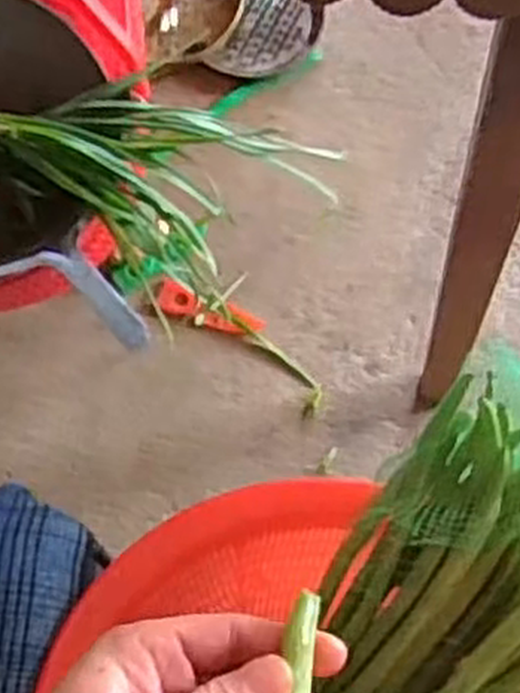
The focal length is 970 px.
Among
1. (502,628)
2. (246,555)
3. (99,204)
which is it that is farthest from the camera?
(99,204)

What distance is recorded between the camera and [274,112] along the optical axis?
0.958m

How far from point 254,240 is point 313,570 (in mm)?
518

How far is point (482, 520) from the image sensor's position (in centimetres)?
40.0

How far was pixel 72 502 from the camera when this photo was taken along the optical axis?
827 millimetres

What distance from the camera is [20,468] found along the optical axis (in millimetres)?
825

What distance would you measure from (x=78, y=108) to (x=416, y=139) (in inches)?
13.97

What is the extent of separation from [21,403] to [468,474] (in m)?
0.519

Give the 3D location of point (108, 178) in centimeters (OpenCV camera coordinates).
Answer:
(-11.2, -12.1, 72.2)

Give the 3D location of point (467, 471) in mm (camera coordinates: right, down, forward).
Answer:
(85, 53, 410)

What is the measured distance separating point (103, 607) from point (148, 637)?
0.340 feet

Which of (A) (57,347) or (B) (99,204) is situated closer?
(B) (99,204)

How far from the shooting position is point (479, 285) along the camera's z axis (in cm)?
70.9

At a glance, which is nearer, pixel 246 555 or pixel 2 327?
pixel 246 555

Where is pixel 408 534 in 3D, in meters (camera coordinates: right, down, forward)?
(0.064, 0.082, 0.420)

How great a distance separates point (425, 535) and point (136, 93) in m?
0.468

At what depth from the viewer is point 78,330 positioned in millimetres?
852

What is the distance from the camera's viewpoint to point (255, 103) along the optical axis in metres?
0.969

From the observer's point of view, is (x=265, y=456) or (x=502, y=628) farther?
(x=265, y=456)

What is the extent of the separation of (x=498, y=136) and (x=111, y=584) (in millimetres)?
344

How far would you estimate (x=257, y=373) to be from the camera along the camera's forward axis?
87.8cm

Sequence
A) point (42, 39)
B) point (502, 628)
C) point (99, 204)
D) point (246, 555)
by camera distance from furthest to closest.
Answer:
point (42, 39)
point (99, 204)
point (246, 555)
point (502, 628)

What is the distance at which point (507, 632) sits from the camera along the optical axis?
401 mm
